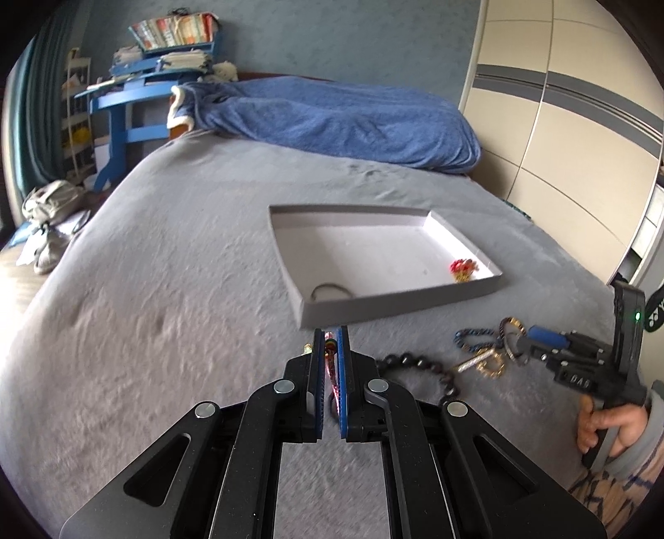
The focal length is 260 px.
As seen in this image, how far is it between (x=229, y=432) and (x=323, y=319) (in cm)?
16.4

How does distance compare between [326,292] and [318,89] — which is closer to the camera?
[326,292]

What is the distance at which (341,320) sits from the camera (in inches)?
9.04

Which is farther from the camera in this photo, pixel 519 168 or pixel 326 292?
pixel 519 168

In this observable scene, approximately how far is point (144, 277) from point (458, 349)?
343mm

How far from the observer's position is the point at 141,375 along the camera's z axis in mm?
147

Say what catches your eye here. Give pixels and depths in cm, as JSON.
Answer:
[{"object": "grey bed", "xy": [166, 290], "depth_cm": 22.2}]

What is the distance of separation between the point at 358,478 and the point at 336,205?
336 mm

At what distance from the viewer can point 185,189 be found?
41.0cm

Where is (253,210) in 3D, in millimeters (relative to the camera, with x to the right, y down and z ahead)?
(-128, -103, 392)

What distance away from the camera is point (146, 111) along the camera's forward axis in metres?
1.162

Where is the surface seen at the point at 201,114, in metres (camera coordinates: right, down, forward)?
(-0.501, -0.615, 0.744)

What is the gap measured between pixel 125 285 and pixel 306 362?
241mm

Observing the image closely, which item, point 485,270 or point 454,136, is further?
point 454,136

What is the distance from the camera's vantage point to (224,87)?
36.03 inches

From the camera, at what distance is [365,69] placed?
1.356 metres

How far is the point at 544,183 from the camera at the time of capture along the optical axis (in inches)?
41.33

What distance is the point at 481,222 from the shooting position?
1.942 ft
